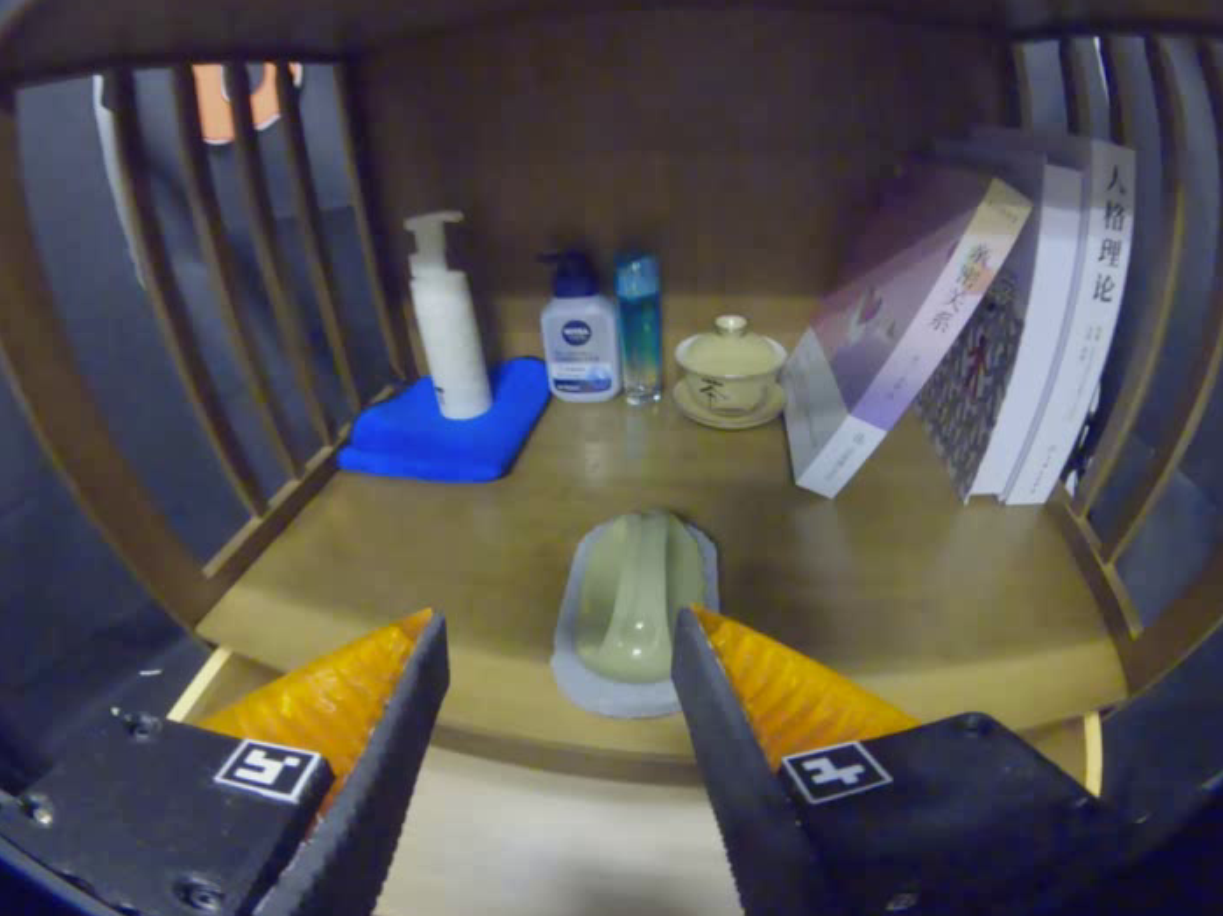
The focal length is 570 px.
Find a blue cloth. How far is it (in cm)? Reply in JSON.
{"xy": [412, 443], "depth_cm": 40.0}
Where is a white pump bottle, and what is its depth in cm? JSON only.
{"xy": [437, 281], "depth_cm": 40.0}
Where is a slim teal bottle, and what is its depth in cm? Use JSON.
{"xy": [638, 268], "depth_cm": 39.6}
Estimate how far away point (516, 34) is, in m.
0.341
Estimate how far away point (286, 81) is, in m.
0.314
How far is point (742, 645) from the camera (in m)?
0.120
